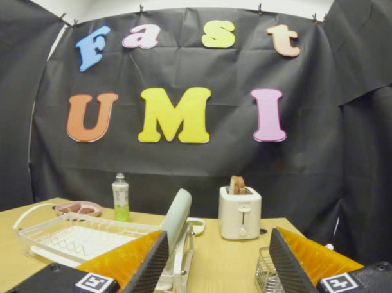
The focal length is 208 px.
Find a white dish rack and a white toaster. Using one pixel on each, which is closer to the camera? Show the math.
White dish rack: at (81, 239), depth ≈ 40.1 cm
White toaster: at (239, 213), depth ≈ 57.2 cm
Compare the depths: 40.1 < 57.2
Closer to the camera: white dish rack
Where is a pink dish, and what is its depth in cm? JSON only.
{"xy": [78, 208], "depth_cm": 67.0}
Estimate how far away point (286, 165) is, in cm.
93.7
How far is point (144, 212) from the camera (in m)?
0.88
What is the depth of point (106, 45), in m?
0.90
